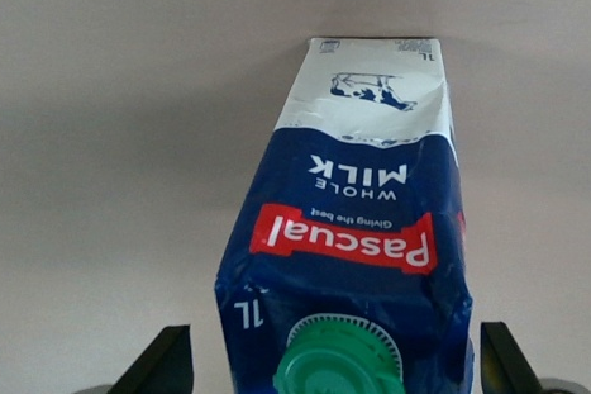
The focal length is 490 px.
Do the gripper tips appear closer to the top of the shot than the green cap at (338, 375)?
Yes.

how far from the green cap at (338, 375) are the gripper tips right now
Estimated at 1.7 in.

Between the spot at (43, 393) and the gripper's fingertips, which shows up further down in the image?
In the image, the spot at (43, 393) appears further down.

